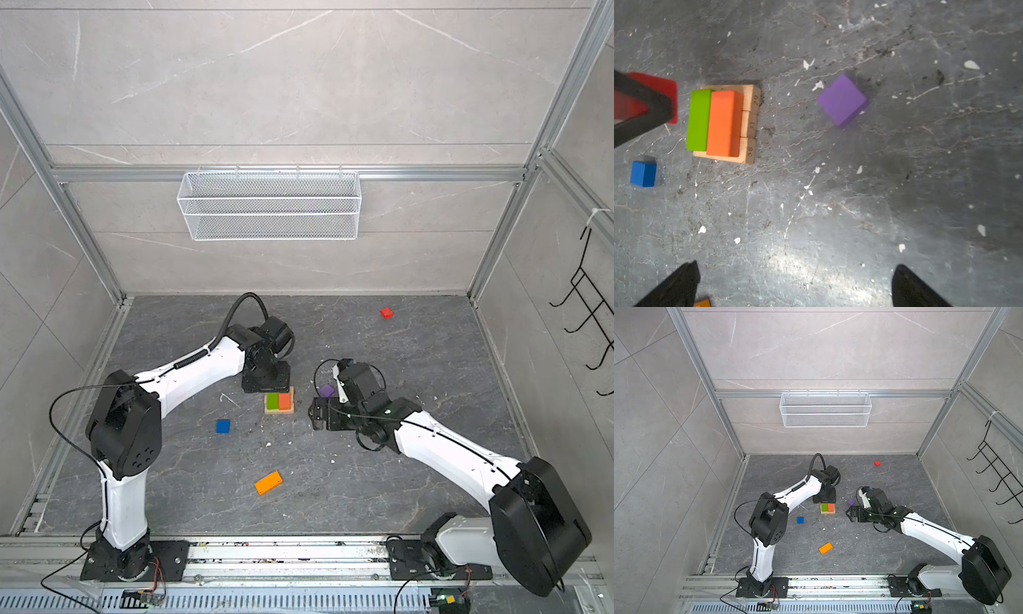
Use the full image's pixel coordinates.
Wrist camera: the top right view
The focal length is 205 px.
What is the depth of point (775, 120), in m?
0.206
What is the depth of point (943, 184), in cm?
14.5
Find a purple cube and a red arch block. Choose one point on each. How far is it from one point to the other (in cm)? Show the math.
Purple cube: at (842, 101), depth ~ 16.3 cm
Red arch block: at (669, 87), depth ~ 14.8 cm
Difference across the image ~ 12.9 cm
Depth difference = 16.3 - 14.8 = 1.5 cm
Straight-line distance = sqrt(difference across the image**2 + depth difference**2) = sqrt(12.9**2 + 1.5**2) = 13.0 cm
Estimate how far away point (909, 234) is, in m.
0.152
